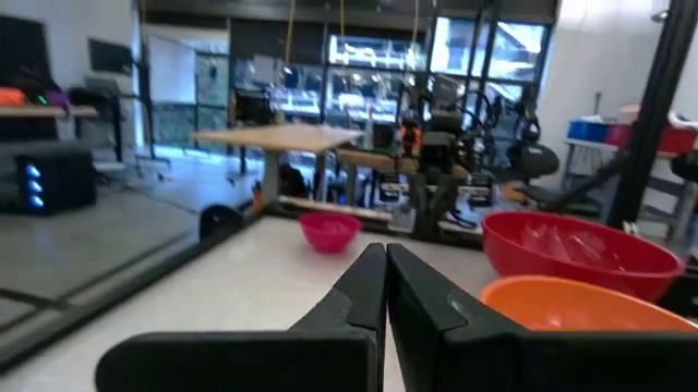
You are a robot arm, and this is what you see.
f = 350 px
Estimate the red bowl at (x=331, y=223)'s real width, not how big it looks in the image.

10 centimetres.

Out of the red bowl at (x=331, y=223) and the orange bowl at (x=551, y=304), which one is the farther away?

The red bowl.

